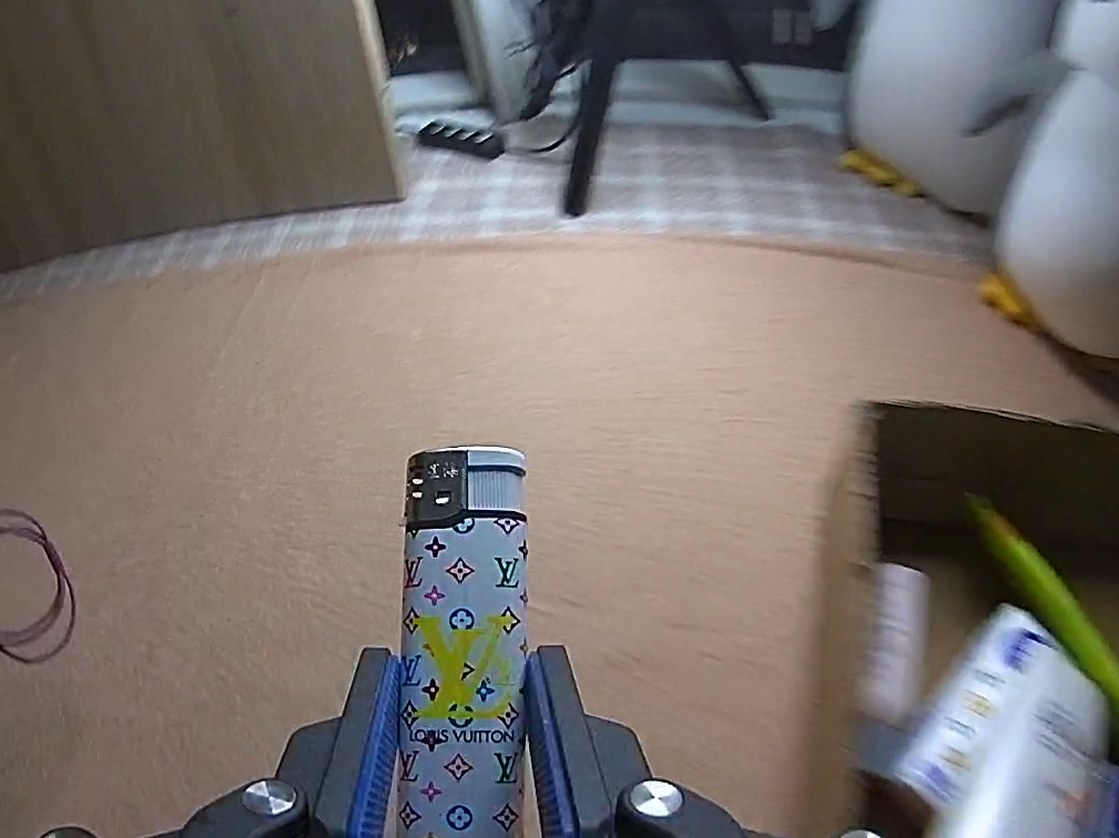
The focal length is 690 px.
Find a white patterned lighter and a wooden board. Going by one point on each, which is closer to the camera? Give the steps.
White patterned lighter: pixel (459, 810), depth: about 10.3 cm
Wooden board: pixel (97, 20), depth: about 33.2 cm
Depths: 10.3 < 33.2
Closer to the camera: white patterned lighter
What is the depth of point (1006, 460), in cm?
18.4
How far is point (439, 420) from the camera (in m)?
0.301
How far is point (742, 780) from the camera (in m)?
0.195
